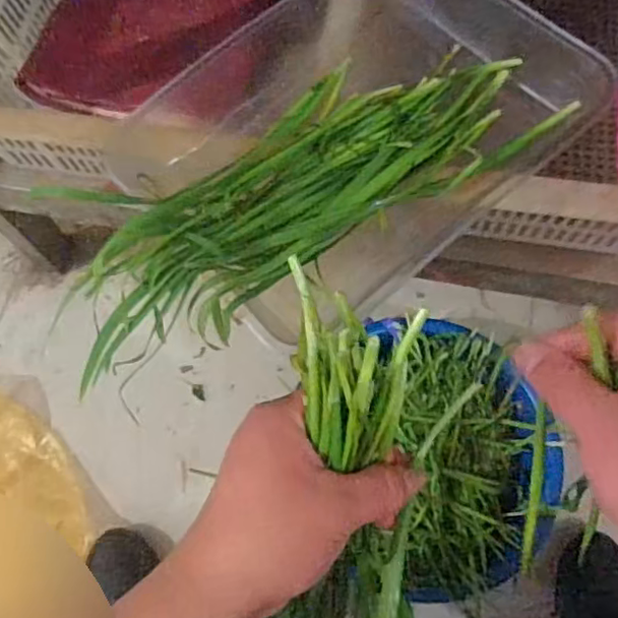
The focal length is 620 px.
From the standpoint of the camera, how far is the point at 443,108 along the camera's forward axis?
1.728 feet

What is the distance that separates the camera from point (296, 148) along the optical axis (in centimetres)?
51.7

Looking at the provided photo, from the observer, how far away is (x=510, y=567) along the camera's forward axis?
0.726 m

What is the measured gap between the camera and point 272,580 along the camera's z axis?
0.873 ft

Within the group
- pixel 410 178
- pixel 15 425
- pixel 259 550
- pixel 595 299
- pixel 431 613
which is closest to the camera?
pixel 259 550

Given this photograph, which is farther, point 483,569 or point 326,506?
point 483,569

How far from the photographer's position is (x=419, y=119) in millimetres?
514

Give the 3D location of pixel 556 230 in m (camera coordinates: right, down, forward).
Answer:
(0.241, -0.077, 0.600)

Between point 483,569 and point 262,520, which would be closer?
point 262,520

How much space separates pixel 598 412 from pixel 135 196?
36.3 cm

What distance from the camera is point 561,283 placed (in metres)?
0.675

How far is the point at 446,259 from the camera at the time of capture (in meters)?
0.688

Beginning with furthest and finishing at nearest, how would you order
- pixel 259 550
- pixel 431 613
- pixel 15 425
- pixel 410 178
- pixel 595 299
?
pixel 15 425
pixel 431 613
pixel 595 299
pixel 410 178
pixel 259 550

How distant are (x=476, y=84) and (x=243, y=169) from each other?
0.700ft

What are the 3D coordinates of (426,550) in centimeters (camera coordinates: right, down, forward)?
(13.7, 28.1, 71.8)

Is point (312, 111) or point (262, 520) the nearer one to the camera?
point (262, 520)

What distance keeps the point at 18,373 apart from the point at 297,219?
611mm

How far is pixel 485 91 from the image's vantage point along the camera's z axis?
0.522 metres

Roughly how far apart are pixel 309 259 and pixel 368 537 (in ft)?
1.351

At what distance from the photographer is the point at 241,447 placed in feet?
0.955

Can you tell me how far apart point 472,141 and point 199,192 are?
226 millimetres

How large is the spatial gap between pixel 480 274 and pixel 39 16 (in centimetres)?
60.5

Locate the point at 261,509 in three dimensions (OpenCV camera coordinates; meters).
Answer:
(-0.021, 0.090, 0.276)
